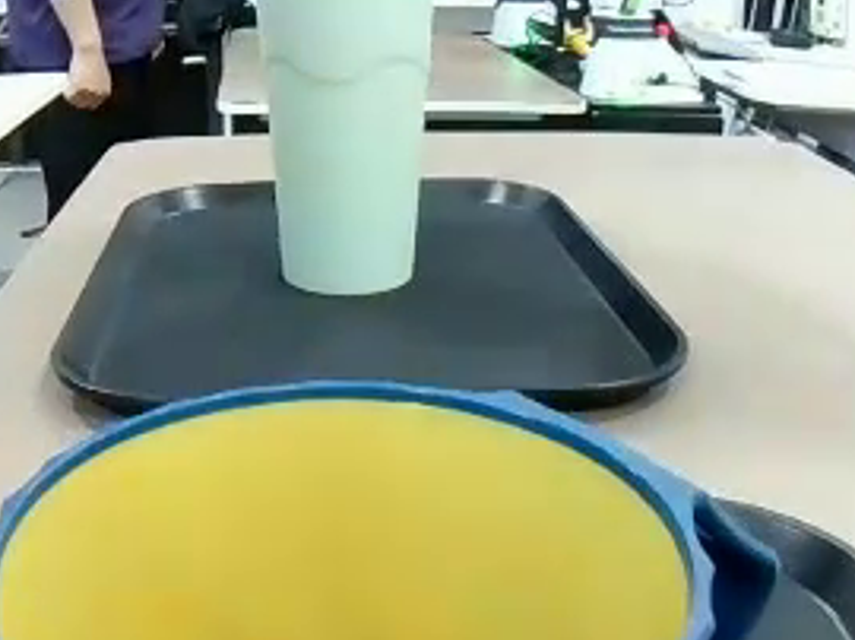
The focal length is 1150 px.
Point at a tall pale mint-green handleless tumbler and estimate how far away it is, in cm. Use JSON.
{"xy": [340, 17], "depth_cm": 49.7}
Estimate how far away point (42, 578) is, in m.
0.120
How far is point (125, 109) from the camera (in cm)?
224.5
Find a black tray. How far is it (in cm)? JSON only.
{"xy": [517, 302], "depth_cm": 54.2}
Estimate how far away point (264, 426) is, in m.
0.140
